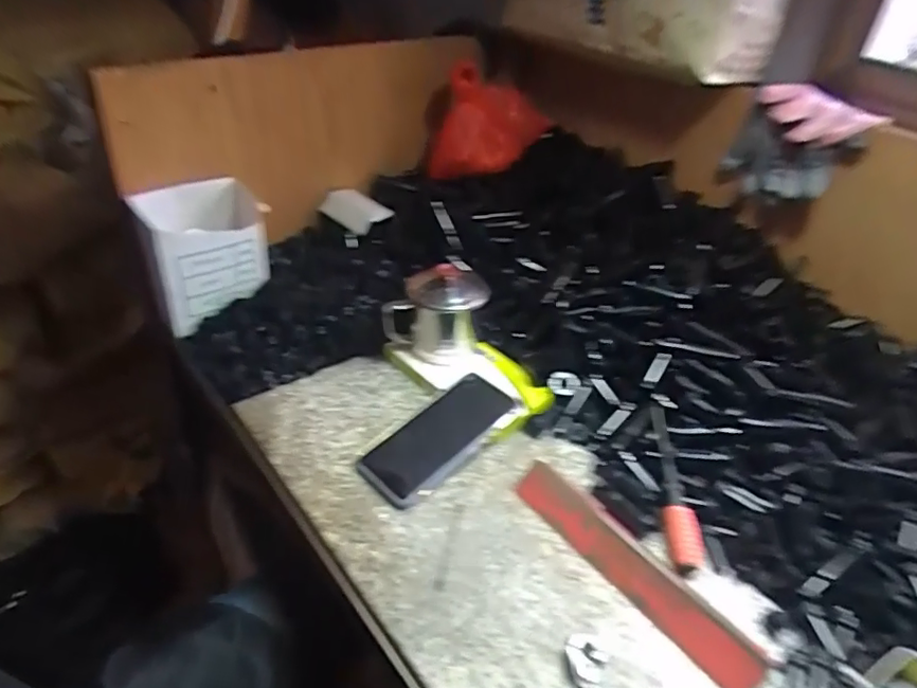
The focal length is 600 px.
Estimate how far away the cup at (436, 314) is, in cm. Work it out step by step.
Edges: (383, 305), (486, 304)
Physical size across the line of sight: about 11.4 cm
Apparent size = sqrt((486 - 383)^2 + (305 - 304)^2) = 103 px
Distance = focal length * physical size / apparent size = 600 * 11.4 / 103 = 66.4 cm
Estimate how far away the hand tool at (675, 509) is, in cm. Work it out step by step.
Edges: (654, 401), (690, 576)
Physical size across the line of sight: about 16.3 cm
Apparent size = sqrt((690 - 654)^2 + (576 - 401)^2) = 179 px
Distance = focal length * physical size / apparent size = 600 * 16.3 / 179 = 54.6 cm
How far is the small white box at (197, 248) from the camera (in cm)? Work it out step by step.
Edges: (141, 192), (191, 335)
Physical size across the line of sight: about 17.2 cm
Apparent size = sqrt((191 - 141)^2 + (335 - 192)^2) = 151 px
Distance = focal length * physical size / apparent size = 600 * 17.2 / 151 = 68.3 cm
